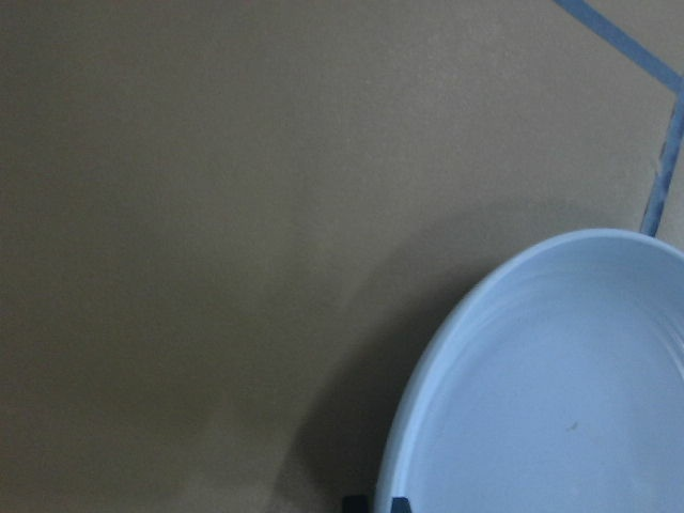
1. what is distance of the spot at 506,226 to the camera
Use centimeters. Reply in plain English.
Depth: 19.3 cm.
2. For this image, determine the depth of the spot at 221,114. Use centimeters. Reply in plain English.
15.6 cm from the camera.
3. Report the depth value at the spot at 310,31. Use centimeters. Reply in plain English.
That's 16.8 cm.
